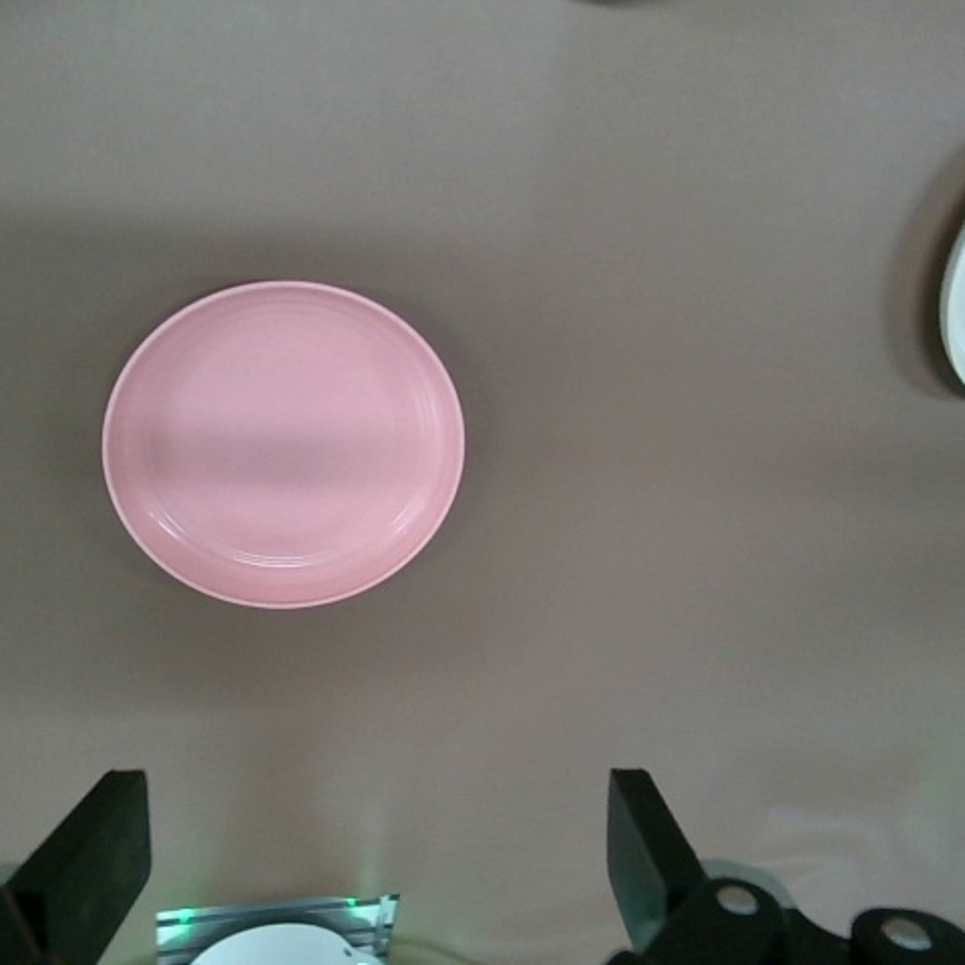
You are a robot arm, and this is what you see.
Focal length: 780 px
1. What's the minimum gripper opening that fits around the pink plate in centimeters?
19.8 cm
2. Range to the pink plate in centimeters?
45.1 cm
